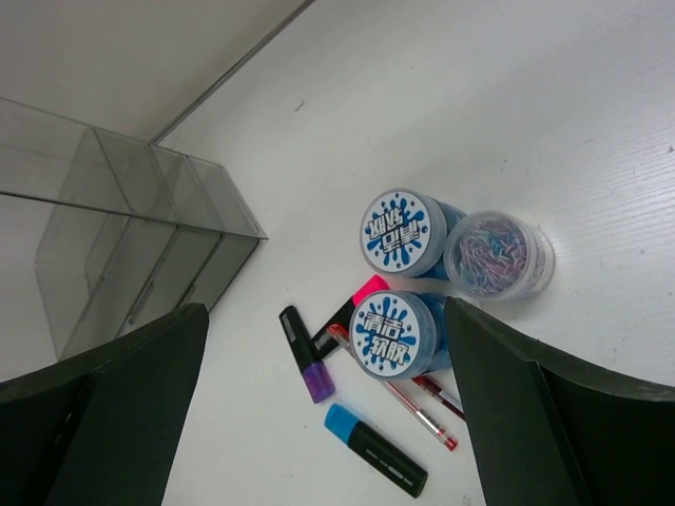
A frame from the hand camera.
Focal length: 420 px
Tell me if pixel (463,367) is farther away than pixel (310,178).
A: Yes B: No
B
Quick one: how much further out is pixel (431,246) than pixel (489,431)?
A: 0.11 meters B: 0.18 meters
B
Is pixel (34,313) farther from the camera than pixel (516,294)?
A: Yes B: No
A
